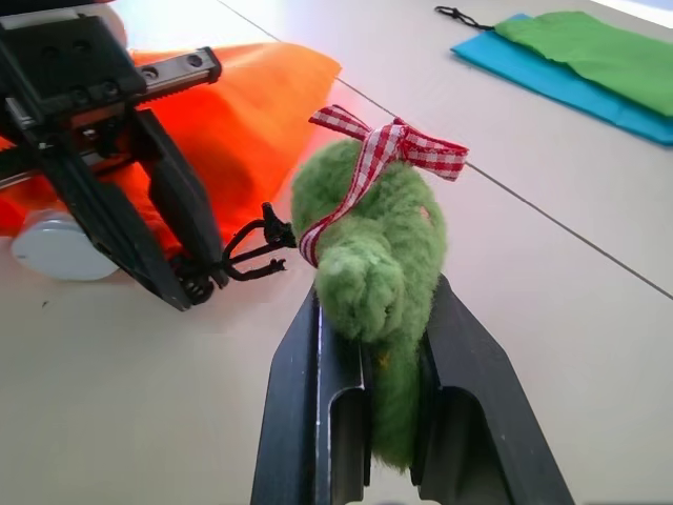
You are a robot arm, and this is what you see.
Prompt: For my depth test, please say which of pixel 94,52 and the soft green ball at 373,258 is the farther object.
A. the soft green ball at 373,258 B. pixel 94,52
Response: B.

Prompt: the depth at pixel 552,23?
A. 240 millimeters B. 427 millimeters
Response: B.

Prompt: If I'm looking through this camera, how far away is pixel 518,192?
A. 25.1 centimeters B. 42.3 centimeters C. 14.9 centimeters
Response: A.

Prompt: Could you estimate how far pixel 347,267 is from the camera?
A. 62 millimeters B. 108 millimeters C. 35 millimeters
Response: A.

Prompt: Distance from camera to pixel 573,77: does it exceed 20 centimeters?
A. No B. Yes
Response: B.

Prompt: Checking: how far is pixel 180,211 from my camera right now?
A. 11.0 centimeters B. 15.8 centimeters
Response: B.

